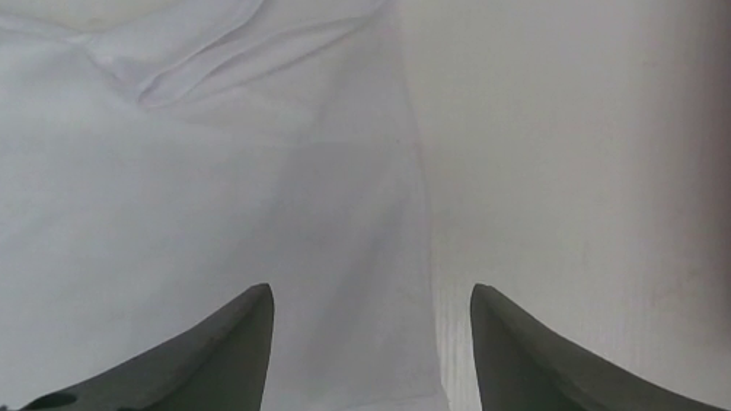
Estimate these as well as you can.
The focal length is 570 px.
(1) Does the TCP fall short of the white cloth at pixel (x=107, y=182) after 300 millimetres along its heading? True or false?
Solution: False.
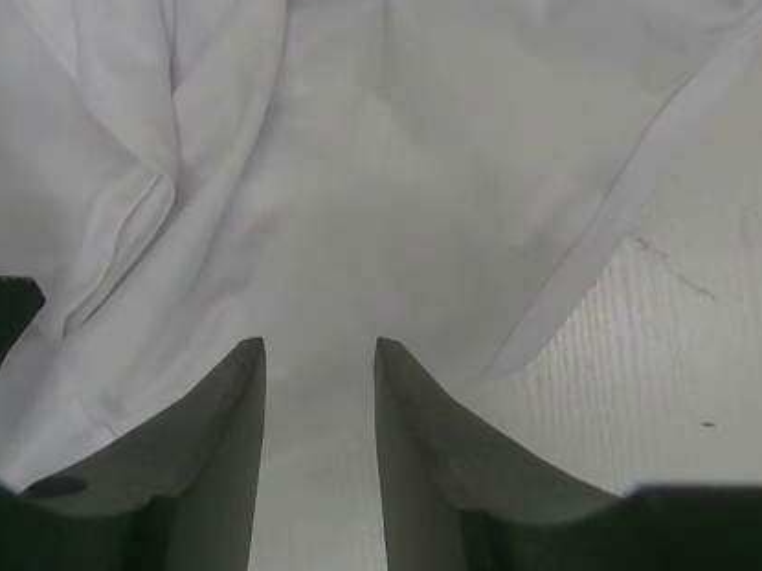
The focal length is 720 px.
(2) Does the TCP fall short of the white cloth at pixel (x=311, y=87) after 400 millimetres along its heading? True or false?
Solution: False.
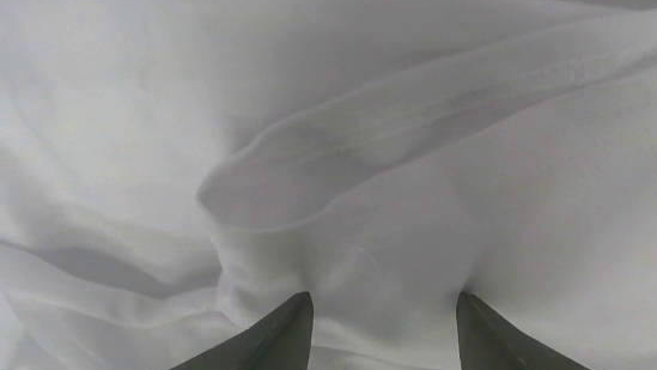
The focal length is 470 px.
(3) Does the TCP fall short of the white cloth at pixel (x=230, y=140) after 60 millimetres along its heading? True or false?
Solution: False.
